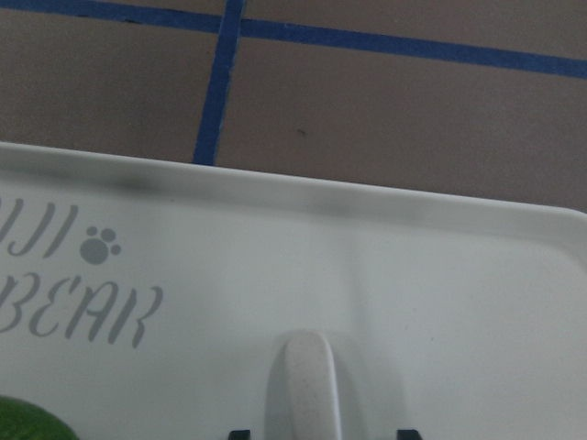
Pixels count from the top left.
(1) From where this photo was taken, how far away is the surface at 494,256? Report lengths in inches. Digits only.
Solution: 6.9
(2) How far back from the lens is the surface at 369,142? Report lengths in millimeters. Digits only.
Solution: 191
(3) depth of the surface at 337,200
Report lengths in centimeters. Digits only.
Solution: 17.7
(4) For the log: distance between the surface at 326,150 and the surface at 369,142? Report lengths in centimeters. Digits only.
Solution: 2.0
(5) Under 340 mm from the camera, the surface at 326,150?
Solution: Yes.
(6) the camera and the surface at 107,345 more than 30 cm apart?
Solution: No.
